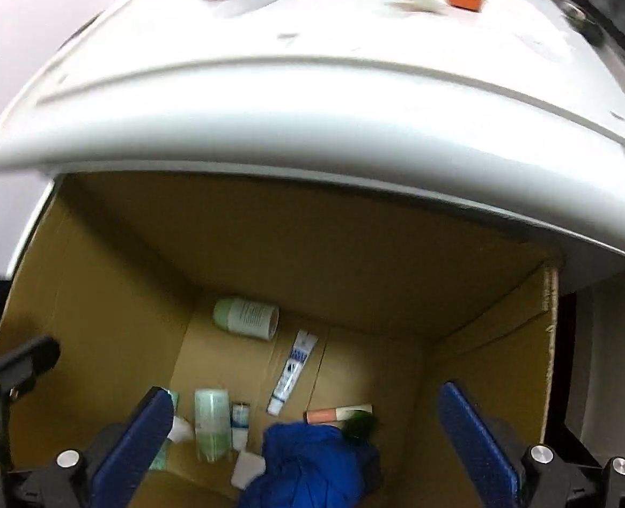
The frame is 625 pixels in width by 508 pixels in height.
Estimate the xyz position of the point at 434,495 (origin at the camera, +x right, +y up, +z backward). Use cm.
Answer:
(11.1, -20.9, -21.8)

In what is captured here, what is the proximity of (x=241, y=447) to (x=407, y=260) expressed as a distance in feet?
1.082

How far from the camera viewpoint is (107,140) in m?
0.150

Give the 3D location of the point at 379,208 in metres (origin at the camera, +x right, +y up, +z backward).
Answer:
(0.034, 0.024, -0.167)

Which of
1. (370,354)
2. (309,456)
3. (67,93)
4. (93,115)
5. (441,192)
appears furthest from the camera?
(370,354)

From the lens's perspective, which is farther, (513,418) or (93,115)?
(93,115)

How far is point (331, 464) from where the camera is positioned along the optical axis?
1.034 feet

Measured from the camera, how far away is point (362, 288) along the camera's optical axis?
28.4 centimetres

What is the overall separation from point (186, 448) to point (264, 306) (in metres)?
0.233

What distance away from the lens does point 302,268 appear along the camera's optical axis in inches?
10.99

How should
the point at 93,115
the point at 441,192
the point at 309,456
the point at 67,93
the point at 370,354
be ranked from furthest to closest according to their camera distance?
the point at 370,354
the point at 309,456
the point at 67,93
the point at 93,115
the point at 441,192

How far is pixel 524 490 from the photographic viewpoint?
0.051 meters

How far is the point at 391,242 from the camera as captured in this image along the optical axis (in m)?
0.196

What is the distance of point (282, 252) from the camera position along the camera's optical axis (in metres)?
0.256

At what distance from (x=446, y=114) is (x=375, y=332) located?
0.328 metres

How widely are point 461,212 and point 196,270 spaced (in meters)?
0.319

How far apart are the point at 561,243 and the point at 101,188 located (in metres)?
0.313

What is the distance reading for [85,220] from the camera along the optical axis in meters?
0.247

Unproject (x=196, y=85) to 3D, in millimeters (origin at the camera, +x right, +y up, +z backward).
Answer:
(-65, 99, -162)

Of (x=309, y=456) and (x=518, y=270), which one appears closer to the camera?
(x=518, y=270)

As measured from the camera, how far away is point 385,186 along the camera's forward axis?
132 millimetres

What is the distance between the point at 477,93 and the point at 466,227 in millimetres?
72

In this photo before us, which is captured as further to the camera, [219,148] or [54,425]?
[54,425]
